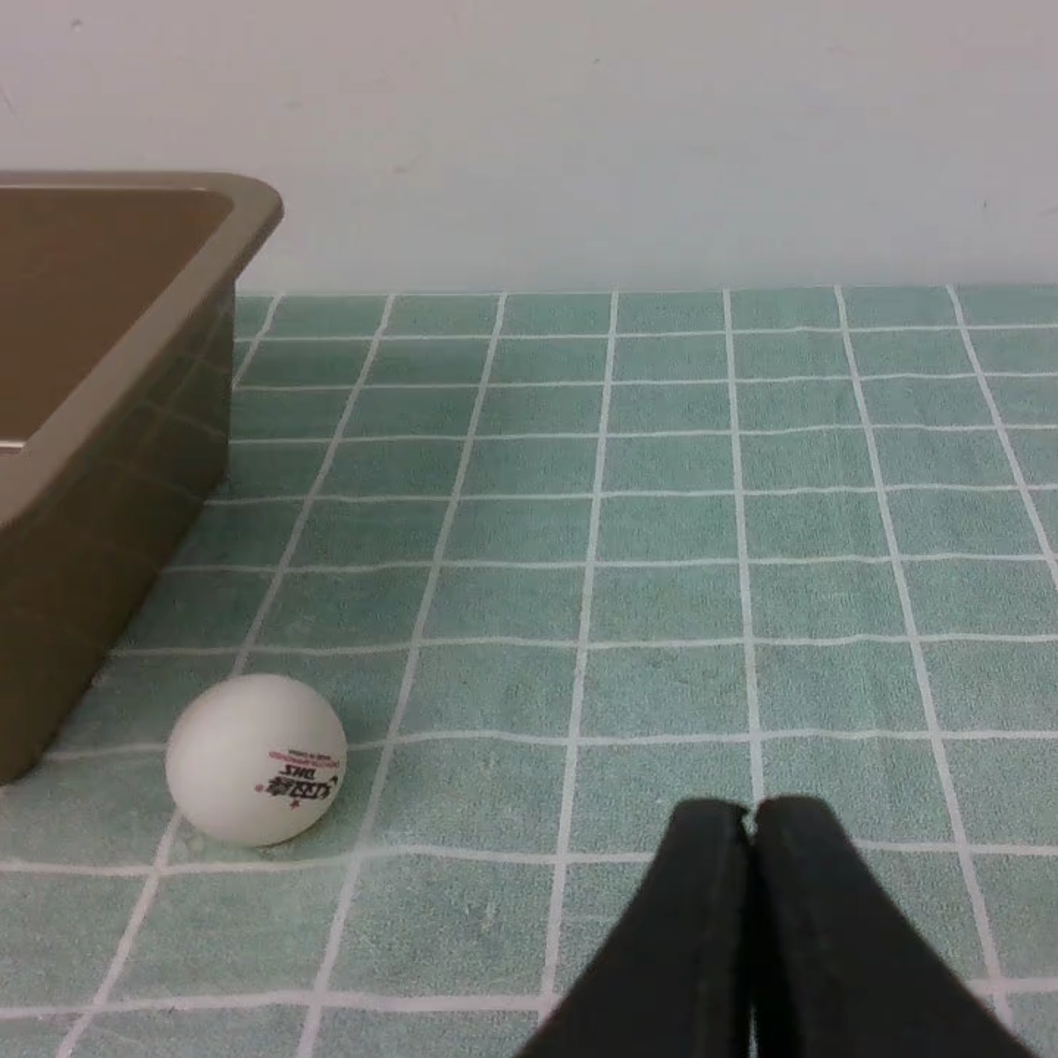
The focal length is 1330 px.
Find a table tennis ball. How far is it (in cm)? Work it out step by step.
Location: (254, 761)
Opposite edges: (165, 761), (347, 761)
Span in the image = 347 - 165 = 182 px
True span ≈ 4.0 cm
Distance from the camera = focal length · true span / span in the image = 1330 · 4.0 / 182 = 29.2 cm
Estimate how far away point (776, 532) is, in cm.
42.8
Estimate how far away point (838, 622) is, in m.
0.390
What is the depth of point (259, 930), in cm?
30.2
